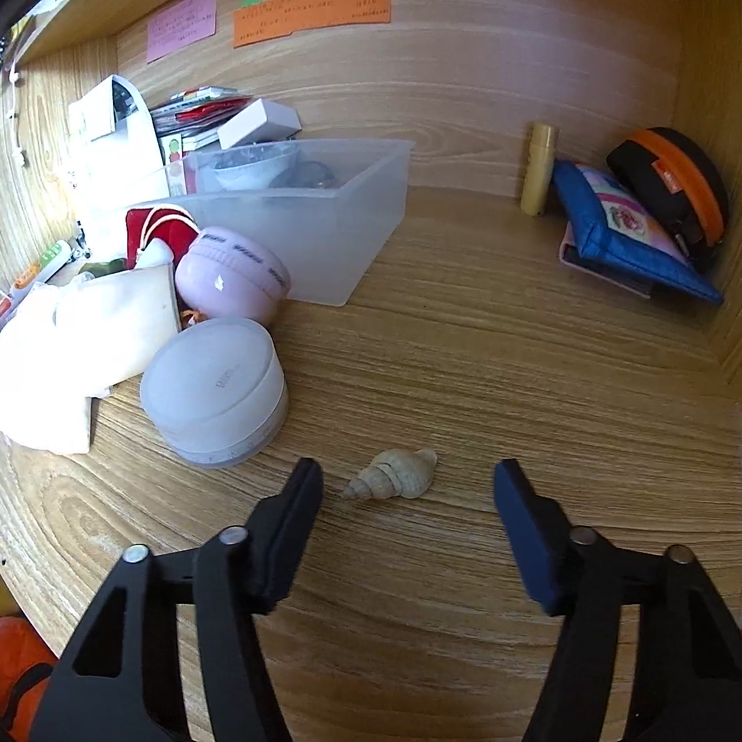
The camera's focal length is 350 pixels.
**Question:** A hand reaching in from which edge of the photo is more likely to knock the pink round case at <232, 277>, left or right?
**Answer:** left

**Question:** The yellow tube would fall on which page of a book spread, left or right, if the image is printed as-is?
**Answer:** right

